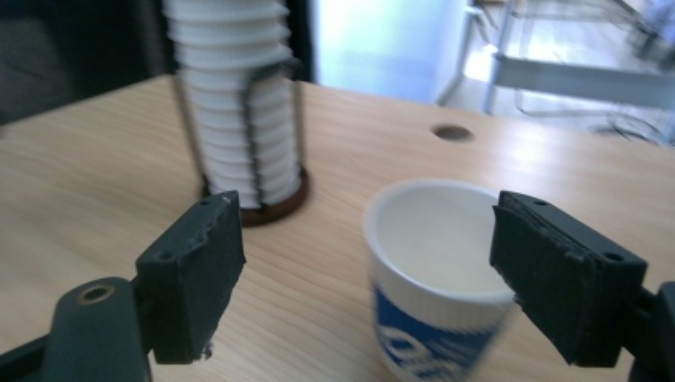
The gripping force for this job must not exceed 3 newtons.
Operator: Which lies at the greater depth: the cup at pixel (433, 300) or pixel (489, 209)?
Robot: Pixel (489, 209).
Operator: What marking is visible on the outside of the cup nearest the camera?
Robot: The cup has a blue area with white markings on its lower side.
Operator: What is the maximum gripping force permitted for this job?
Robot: The maximum permitted gripping force is 3 newtons.
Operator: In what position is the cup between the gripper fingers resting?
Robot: The cup is standing upright with its open rim facing upward.
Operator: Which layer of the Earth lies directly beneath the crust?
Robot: The mantle
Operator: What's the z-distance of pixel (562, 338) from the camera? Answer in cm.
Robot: 7.1 cm.
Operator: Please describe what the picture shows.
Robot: The picture shows a white and blue cup between two dark gripper fingers on a light wooden table, with a stack of white, ridged items in a dark holder behind it.
